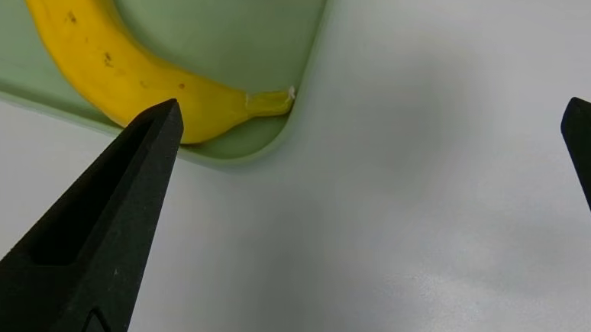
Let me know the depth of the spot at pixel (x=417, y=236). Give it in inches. Maybe 8.8 inches.
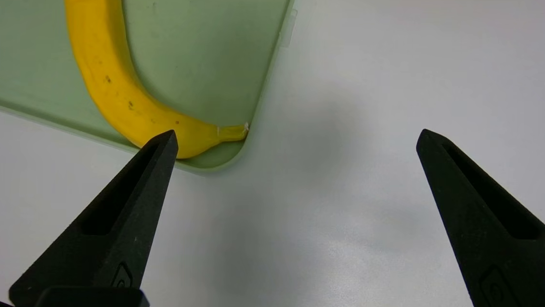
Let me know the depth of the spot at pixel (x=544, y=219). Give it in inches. Maybe 8.6 inches.
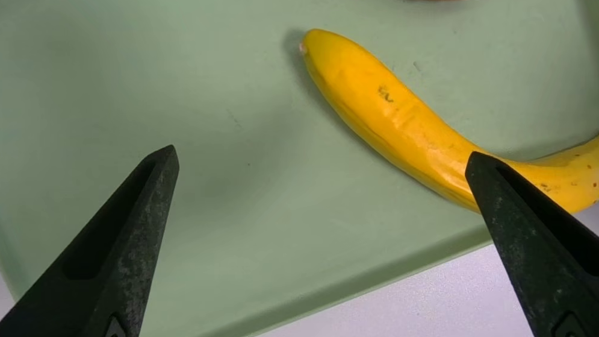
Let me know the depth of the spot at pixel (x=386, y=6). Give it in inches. Maybe 8.9 inches.
